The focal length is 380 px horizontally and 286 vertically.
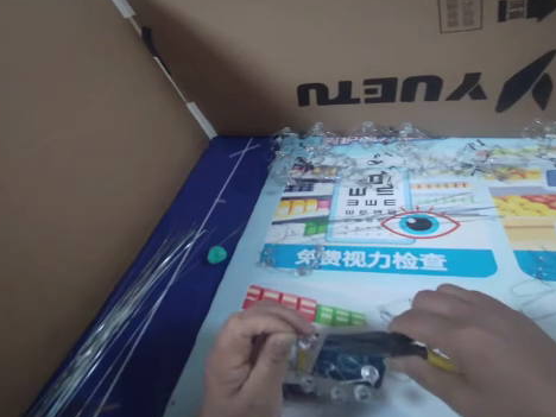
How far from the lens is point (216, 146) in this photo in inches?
29.03

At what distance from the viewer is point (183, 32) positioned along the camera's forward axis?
0.520m

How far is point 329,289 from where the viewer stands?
43.8cm

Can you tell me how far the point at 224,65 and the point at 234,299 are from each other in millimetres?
444

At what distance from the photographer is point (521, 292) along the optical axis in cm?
38.2

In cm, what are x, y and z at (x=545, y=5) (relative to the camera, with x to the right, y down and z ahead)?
(29.5, -29.0, 34.4)

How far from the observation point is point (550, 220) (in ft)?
1.389

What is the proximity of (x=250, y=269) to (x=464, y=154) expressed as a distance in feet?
1.098

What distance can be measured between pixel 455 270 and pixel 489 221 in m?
0.089

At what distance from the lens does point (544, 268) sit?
1.285 ft

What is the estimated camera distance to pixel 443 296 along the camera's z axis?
300 millimetres

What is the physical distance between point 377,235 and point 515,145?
0.239 meters

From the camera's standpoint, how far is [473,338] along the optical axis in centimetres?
25.2

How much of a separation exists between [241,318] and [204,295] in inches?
8.51

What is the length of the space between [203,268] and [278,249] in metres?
0.100

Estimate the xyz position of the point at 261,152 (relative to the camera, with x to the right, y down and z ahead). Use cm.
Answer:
(-3.3, -13.9, 68.7)

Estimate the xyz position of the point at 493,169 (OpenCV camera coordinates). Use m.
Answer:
(0.278, -0.069, 0.484)

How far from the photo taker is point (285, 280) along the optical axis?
1.513ft
